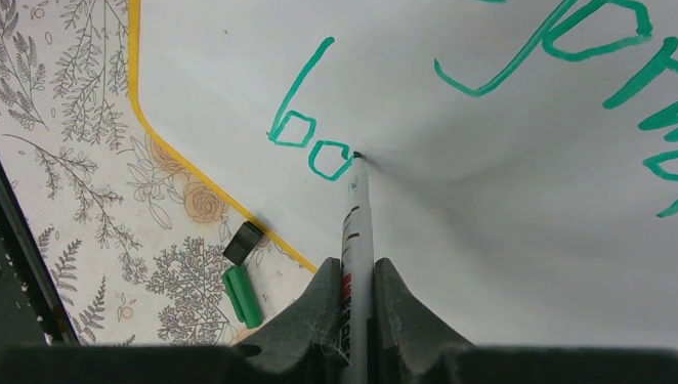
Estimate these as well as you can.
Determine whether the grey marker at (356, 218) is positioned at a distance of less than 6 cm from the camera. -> no
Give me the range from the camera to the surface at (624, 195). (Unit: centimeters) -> roughly 13.5 cm
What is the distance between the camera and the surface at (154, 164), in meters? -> roughly 0.293 m
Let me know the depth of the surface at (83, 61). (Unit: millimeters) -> roughly 295 mm
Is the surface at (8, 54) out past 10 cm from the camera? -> yes
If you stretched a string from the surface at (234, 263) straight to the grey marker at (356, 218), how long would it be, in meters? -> roughly 0.165 m
